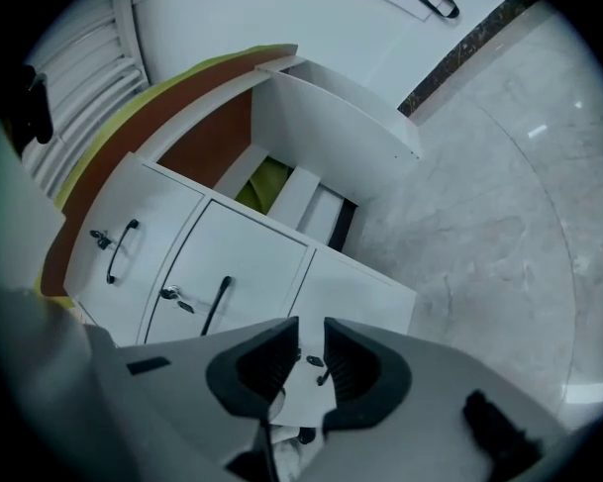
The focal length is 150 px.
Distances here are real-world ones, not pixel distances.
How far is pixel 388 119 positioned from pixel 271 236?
0.761 metres

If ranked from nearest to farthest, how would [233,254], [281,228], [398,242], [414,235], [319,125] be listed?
[233,254]
[281,228]
[414,235]
[398,242]
[319,125]

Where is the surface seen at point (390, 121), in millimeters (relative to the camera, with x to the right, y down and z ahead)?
(377, -525, 484)

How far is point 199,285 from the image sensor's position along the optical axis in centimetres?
18.6

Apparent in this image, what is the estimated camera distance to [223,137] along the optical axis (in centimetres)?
47.3

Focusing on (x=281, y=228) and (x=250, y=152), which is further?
(x=250, y=152)

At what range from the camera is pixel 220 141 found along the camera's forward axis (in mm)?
471

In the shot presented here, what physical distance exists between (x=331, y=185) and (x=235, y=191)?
50.1 cm

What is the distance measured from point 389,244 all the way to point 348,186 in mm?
430

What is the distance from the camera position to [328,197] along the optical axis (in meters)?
0.851

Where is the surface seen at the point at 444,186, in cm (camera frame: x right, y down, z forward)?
(40.0, -15.9, 30.7)

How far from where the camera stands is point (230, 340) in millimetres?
66

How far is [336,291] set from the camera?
0.231 meters

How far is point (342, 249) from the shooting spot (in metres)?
0.796

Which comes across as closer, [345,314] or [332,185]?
[345,314]

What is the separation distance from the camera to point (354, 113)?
410 mm

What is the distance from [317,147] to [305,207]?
281 mm

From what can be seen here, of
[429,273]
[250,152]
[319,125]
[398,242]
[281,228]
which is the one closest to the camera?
[281,228]

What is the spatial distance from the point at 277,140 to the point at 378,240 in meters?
0.648

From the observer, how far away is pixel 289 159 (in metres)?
0.742

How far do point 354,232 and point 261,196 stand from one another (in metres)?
0.523

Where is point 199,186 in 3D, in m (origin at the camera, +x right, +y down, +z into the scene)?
(-0.170, -0.091, 0.217)

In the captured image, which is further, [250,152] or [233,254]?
[250,152]
